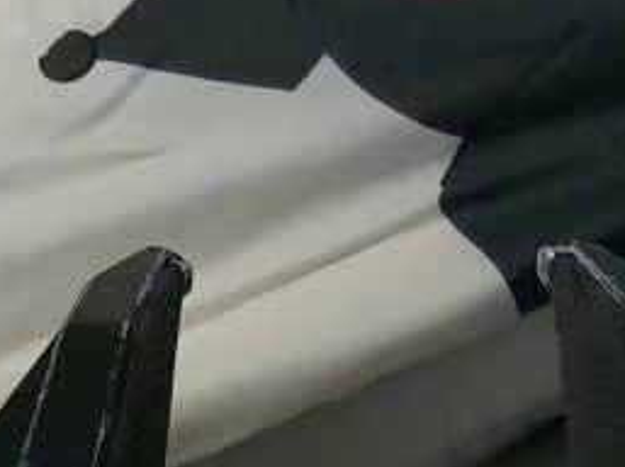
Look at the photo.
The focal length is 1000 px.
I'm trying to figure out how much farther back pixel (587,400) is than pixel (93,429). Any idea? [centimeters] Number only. 2.4
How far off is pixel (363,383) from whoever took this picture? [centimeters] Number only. 27.0
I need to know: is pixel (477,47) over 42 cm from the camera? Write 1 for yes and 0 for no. 0
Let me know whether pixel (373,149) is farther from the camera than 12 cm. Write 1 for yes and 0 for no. 1
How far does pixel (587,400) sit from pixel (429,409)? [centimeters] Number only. 20.0
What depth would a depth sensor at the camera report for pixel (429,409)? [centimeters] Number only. 29.9
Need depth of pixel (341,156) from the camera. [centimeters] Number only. 28.0
